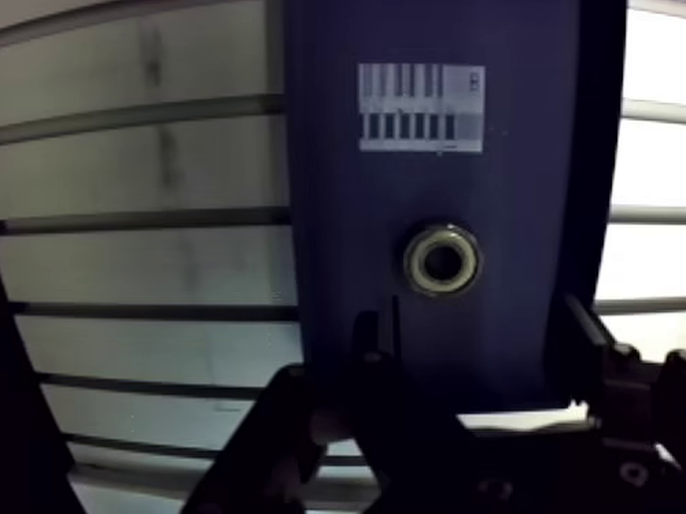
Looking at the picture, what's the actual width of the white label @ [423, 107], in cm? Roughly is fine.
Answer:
5 cm
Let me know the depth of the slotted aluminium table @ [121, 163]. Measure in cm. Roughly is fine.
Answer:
22 cm
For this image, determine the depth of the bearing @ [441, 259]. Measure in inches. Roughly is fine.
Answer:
9 in
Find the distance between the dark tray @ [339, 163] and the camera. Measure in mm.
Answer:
213 mm
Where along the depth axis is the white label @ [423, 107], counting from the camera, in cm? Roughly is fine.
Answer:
20 cm
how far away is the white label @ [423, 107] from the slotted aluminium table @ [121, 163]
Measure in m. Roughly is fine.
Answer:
0.14 m
